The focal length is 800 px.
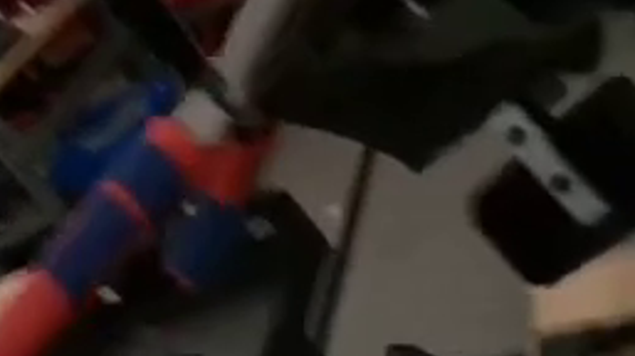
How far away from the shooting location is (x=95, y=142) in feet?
10.77

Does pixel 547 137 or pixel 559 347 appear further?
pixel 559 347

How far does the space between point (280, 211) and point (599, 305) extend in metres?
0.49

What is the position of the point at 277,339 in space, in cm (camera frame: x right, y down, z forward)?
(-2.0, 8.0, 39.0)

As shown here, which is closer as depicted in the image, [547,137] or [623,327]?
[547,137]

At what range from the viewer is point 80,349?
50.9cm

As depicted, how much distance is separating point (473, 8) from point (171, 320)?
0.31 m

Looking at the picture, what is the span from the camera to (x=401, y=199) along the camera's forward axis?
2685mm

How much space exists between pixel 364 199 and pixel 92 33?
1.72 m

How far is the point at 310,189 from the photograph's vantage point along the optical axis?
309.5 centimetres

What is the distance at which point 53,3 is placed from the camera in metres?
3.61

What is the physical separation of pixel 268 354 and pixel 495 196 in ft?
0.56

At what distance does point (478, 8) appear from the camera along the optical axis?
0.748 feet

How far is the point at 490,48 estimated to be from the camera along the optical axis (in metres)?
0.23

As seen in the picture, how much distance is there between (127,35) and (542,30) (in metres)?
3.79

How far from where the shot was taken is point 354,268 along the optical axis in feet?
8.19

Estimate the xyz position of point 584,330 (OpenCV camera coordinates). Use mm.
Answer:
(253, 147, 786)

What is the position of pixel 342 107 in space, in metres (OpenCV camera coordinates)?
(0.006, -0.018, 0.217)

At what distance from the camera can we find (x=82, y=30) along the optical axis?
372.2 cm

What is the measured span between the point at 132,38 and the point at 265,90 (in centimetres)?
381.5
